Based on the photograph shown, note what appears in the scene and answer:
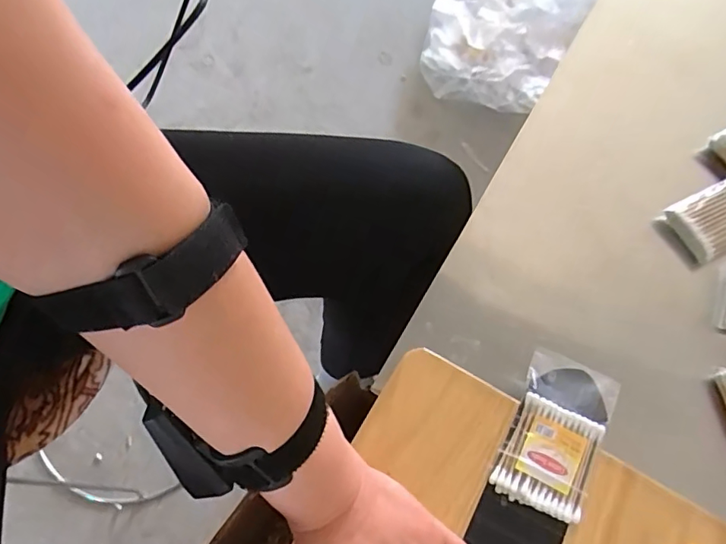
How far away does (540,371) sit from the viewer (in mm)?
401

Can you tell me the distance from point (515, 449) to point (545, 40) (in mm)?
1121

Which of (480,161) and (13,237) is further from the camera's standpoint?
(480,161)

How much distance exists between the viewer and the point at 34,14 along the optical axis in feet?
0.49

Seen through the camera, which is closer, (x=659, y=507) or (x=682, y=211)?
(x=659, y=507)

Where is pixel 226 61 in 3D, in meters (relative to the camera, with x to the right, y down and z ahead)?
(-0.299, -0.454, 1.159)

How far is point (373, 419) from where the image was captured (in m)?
0.38

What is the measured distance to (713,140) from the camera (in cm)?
54.5

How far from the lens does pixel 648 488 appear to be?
0.36m

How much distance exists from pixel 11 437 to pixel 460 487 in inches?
15.24

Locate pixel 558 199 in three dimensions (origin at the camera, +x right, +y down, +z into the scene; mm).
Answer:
(184, -67, 508)

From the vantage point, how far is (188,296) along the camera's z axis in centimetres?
19.2

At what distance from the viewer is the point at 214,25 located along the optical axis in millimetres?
1207

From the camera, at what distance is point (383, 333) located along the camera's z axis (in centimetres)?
51.8

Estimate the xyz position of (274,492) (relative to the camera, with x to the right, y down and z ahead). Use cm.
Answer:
(-5.0, 12.4, 28.1)

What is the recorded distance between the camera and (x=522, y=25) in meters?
1.14

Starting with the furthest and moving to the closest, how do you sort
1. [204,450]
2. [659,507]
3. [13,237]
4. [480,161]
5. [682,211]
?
[480,161], [682,211], [659,507], [204,450], [13,237]

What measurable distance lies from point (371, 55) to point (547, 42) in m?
0.40

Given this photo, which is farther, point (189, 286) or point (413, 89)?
point (413, 89)

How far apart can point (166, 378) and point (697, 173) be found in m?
0.54

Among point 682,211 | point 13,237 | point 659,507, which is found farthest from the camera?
point 682,211

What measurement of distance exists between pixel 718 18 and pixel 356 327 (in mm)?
670

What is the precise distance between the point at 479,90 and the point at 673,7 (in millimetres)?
405
